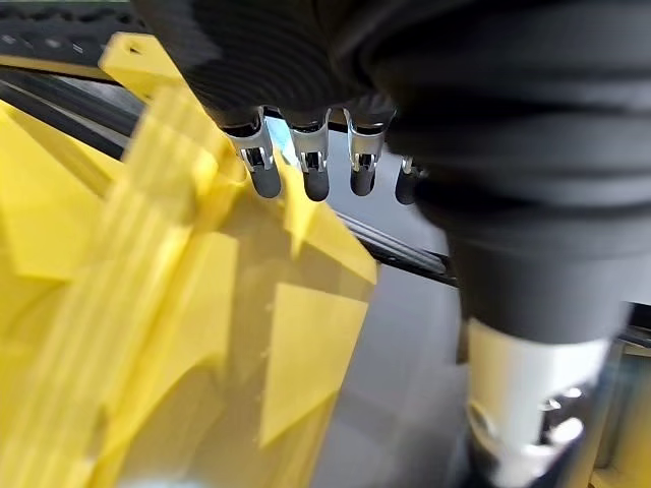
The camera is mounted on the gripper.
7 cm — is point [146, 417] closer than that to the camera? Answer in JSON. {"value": false}
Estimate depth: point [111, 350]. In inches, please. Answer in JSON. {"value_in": 6}
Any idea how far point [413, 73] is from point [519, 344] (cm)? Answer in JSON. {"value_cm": 5}
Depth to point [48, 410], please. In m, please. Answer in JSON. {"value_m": 0.15}
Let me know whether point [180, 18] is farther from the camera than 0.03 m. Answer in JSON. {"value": true}
